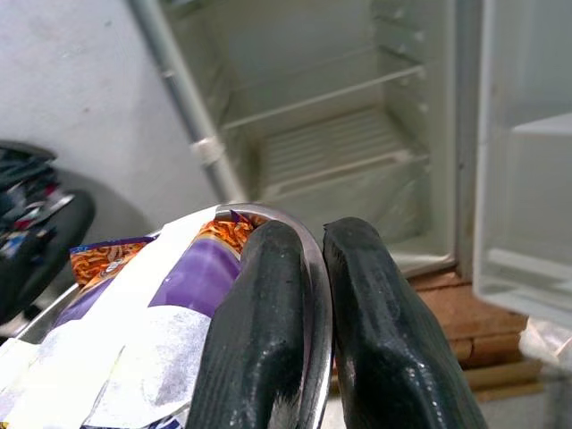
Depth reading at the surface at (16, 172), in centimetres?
91.9
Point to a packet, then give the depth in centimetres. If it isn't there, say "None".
(180, 287), 11.3 cm
